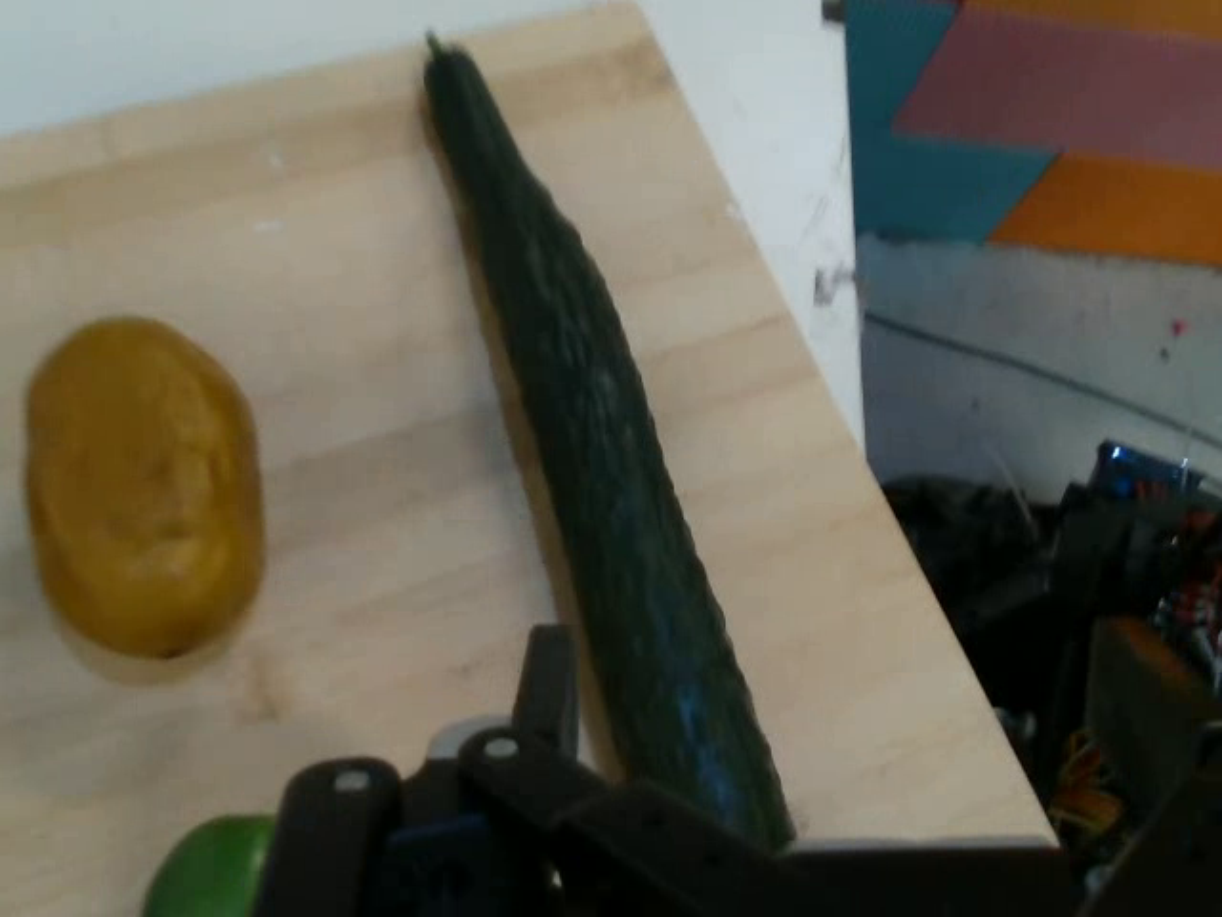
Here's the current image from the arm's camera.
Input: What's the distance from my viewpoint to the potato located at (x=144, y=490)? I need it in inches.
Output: 11.1 inches
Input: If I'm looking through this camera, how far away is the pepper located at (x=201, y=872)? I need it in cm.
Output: 25.4 centimeters
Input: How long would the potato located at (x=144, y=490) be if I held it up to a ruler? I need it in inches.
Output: 3.5 inches
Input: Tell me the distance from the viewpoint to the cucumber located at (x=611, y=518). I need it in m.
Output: 0.317 meters
